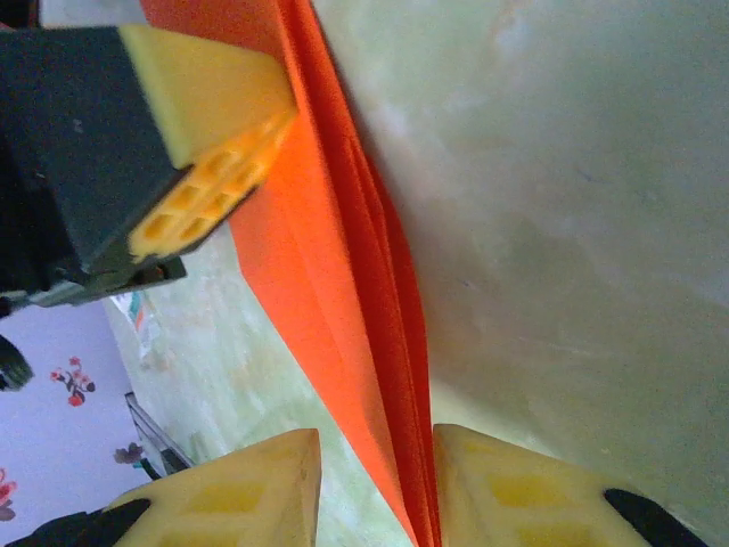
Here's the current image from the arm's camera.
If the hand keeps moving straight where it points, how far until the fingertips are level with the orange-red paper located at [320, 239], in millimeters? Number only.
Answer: 43
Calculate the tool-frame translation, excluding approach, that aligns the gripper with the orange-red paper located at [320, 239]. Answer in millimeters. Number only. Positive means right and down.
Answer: -14, -30
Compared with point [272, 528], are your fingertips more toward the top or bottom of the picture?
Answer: top
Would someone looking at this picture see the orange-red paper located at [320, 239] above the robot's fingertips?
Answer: yes
